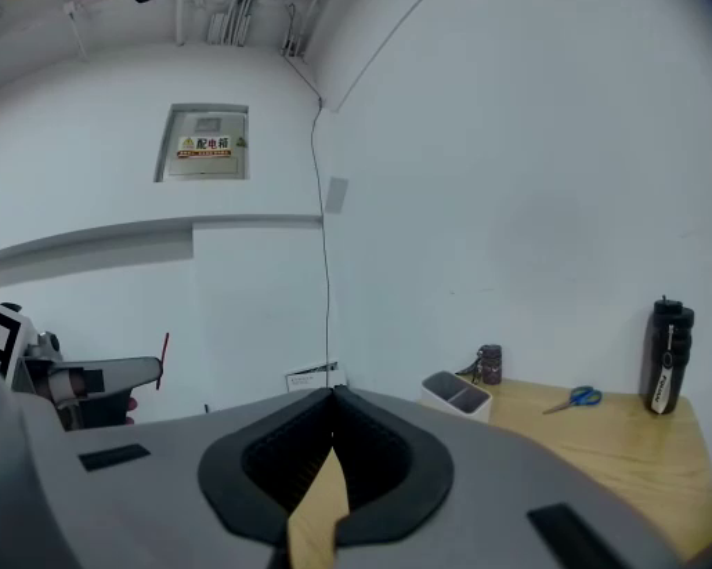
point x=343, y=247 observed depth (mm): 1118
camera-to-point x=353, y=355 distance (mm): 1077
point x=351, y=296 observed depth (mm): 1096
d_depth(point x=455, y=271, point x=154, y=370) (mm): 466
